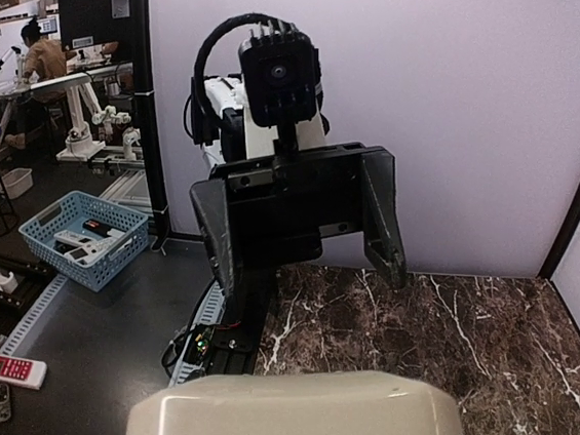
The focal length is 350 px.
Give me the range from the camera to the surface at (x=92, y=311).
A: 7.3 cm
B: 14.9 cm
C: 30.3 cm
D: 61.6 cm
D
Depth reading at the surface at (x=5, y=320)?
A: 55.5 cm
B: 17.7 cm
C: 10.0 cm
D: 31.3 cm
A
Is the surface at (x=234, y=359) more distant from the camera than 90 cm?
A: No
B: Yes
A
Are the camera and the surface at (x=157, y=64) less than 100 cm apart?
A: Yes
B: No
A
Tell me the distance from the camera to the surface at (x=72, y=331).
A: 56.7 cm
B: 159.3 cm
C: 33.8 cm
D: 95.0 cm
A
